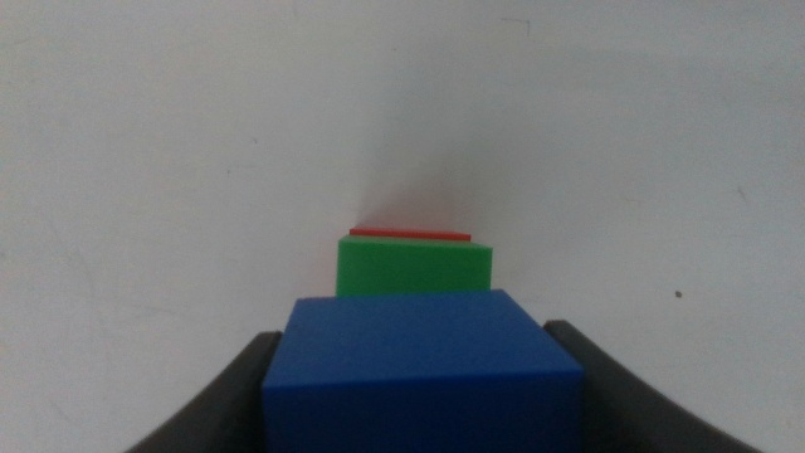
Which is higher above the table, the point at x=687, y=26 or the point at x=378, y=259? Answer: the point at x=378, y=259
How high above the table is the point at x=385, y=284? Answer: 7.4 centimetres
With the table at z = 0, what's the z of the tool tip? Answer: 17.0 centimetres
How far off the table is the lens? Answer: 28.8 centimetres
